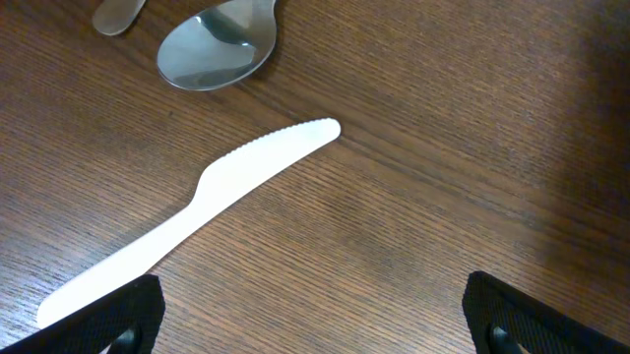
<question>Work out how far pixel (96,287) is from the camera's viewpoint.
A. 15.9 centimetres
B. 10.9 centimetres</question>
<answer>A</answer>
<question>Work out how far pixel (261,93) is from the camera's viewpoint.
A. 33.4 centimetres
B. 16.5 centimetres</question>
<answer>B</answer>
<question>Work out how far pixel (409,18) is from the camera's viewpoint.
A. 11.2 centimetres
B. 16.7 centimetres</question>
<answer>B</answer>
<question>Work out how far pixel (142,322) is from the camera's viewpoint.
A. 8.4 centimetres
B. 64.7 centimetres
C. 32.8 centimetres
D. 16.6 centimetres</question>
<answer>A</answer>
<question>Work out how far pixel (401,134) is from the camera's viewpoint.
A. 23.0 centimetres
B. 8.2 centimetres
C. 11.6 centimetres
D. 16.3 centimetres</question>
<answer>D</answer>
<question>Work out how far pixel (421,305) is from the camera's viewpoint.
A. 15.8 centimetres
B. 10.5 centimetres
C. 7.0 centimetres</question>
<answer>A</answer>
